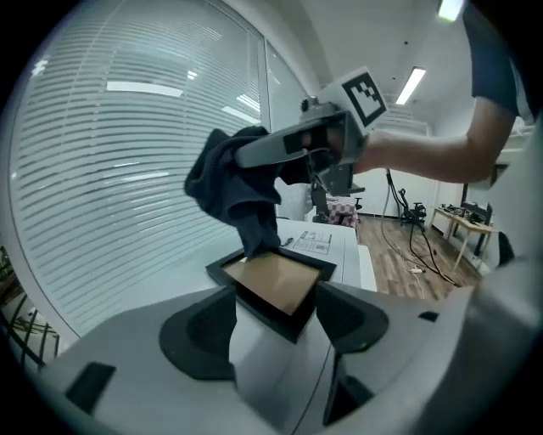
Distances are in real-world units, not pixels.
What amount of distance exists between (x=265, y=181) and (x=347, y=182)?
0.116 m

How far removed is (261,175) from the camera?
0.150 m

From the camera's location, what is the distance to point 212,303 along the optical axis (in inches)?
2.73

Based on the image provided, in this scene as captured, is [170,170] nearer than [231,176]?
No

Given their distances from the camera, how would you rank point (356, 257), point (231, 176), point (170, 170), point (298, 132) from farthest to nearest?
point (170, 170) → point (356, 257) → point (231, 176) → point (298, 132)

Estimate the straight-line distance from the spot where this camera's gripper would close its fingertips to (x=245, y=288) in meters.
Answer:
0.061

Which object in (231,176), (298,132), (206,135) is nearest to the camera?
(298,132)

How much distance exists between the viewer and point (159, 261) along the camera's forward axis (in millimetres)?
305

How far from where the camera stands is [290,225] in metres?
0.361

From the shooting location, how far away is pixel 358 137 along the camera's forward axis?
10.7 centimetres

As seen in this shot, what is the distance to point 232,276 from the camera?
163 mm

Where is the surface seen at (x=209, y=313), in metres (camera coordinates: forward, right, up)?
(0.065, -0.039, -0.060)

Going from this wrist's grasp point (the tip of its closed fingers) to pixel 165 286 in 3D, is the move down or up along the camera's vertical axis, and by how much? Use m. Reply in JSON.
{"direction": "down", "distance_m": 0.051}

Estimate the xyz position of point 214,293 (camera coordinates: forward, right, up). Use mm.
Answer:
(83, -43, -56)

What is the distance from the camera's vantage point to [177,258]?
0.356 meters

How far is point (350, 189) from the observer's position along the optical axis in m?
0.168

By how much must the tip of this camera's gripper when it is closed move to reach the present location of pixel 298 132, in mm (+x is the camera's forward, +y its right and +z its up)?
(5, 18, 142)

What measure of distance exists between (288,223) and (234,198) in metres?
0.256

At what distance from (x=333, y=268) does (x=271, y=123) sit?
912mm

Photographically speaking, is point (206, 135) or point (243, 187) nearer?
point (243, 187)

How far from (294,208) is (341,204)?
2.691 ft

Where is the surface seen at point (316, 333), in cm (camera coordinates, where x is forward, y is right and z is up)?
(9.2, 4.2, -10.8)

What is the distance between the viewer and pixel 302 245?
0.821ft

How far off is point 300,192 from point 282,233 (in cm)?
113.2

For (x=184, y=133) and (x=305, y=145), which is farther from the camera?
(x=184, y=133)

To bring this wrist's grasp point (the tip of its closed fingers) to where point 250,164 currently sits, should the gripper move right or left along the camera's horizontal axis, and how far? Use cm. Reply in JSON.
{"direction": "left", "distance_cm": 3.1}

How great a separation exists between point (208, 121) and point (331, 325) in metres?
0.632
